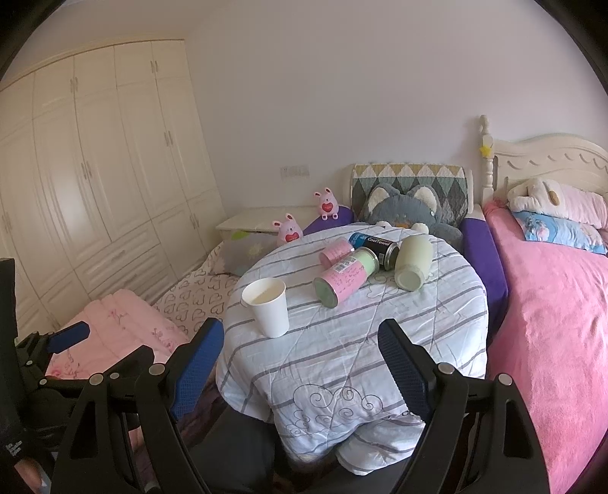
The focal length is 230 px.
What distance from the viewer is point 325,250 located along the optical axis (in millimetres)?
524

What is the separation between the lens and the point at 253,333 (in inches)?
16.21

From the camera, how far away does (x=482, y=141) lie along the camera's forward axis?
835 millimetres

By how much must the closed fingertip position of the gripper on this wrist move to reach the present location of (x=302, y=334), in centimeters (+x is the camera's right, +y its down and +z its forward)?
(0.3, 8.9, 25.9)

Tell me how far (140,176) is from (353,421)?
2039 millimetres

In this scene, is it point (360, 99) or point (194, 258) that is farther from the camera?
point (194, 258)

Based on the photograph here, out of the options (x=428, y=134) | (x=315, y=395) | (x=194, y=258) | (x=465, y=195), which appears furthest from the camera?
(x=194, y=258)

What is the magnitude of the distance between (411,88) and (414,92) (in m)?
0.03

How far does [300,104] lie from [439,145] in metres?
0.93

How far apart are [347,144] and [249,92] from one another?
35.98 inches

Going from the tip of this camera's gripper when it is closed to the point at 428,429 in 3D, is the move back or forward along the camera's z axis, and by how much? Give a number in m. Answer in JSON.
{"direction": "back", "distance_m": 0.083}

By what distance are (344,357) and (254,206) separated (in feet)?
6.26

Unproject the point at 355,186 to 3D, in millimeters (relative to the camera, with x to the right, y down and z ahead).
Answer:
(316, -421, 1259)

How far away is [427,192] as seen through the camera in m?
0.99

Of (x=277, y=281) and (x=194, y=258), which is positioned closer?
(x=277, y=281)

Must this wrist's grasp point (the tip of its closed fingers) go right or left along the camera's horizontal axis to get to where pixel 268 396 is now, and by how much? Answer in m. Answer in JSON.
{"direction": "left", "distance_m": 0.051}

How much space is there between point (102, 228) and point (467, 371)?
2.06m

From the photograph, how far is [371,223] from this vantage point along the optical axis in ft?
3.71

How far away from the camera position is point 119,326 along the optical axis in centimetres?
77.6

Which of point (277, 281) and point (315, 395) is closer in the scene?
point (315, 395)

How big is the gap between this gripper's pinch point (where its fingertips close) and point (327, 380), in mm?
220

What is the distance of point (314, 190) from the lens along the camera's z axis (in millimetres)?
1647

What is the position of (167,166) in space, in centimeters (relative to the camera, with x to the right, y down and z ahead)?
(-114.1, -81.7, 168.0)

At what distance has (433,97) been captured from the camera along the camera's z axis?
2.918 ft

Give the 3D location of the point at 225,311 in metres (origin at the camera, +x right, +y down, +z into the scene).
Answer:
(-0.163, 0.111, 0.493)

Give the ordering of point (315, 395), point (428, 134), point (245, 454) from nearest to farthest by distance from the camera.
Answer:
point (315, 395), point (245, 454), point (428, 134)

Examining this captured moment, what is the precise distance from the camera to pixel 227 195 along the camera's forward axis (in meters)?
2.17
